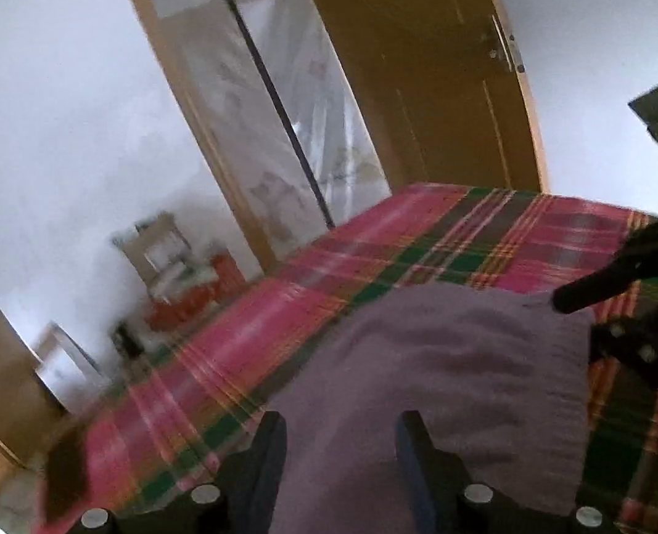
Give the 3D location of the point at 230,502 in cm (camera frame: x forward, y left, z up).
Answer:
(7.0, 2.2, -5.1)

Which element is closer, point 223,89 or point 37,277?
point 37,277

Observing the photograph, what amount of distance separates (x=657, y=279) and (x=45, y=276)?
1.540 m

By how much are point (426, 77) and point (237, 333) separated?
3.983ft

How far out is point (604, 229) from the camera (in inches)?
13.13

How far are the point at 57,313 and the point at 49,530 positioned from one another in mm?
1126

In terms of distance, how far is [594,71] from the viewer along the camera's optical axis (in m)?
0.894

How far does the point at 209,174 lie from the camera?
4.294 feet

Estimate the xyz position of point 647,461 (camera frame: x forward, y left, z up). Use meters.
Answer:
(0.136, -0.183, -0.102)

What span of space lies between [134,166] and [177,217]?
24.8 cm

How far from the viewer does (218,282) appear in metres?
1.112

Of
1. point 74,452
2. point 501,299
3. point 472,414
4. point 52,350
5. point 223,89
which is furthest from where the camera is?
point 223,89

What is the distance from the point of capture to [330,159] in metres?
1.853

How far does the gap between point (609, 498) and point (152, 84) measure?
58.43 inches

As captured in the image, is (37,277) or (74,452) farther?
(37,277)

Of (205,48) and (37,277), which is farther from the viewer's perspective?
(205,48)

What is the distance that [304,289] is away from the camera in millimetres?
468

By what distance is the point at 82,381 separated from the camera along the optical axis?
1059mm

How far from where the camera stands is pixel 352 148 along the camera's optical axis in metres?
1.896

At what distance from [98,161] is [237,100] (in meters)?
0.700

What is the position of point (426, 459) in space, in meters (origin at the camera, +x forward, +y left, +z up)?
(0.083, -0.024, -0.047)

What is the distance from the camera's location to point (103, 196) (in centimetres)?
113.7

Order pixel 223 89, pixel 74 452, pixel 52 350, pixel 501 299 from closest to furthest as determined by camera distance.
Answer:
pixel 501 299, pixel 74 452, pixel 52 350, pixel 223 89
